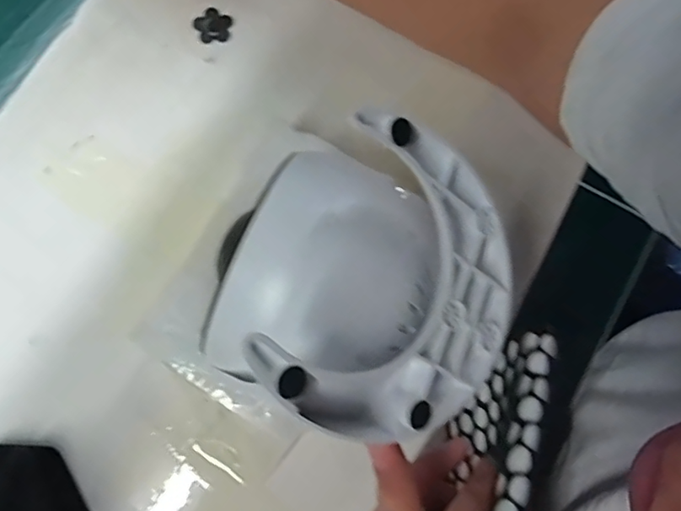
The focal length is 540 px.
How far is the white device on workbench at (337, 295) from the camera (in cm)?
22.9
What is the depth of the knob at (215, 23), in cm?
36.7
